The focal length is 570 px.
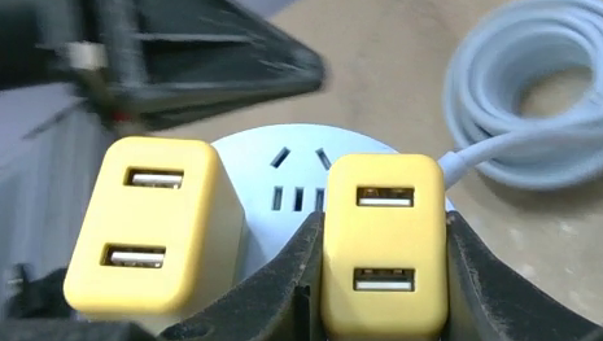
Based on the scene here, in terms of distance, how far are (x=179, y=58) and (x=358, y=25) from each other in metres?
0.230

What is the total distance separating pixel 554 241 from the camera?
0.892 ft

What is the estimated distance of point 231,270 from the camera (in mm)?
149

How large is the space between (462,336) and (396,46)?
346 millimetres

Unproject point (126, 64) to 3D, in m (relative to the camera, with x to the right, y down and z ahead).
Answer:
(-0.064, -0.040, 0.221)

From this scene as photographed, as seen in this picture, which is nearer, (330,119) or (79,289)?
(79,289)

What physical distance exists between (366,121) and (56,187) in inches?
12.82

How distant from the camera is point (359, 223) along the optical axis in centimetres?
11.6

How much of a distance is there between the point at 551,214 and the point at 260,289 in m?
0.230

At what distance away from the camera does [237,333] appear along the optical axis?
0.073 m

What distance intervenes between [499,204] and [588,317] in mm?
76

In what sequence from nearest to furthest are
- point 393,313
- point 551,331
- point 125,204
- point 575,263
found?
point 551,331
point 393,313
point 125,204
point 575,263

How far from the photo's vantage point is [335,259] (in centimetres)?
11.3

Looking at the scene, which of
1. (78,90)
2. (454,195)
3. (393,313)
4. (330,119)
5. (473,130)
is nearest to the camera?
(393,313)

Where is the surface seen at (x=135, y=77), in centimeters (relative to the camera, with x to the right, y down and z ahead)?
(-6.1, -3.5, 22.1)

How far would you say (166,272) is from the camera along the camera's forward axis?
12.2 centimetres

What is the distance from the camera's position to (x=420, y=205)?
11.6 centimetres

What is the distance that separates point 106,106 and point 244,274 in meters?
0.106

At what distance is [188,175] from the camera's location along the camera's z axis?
13.3 cm

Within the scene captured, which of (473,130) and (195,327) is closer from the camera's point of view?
(195,327)

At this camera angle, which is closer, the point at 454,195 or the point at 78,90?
the point at 78,90

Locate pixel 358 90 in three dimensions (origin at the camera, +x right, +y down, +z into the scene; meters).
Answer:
(0.042, -0.058, 0.403)

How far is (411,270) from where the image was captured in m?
0.111
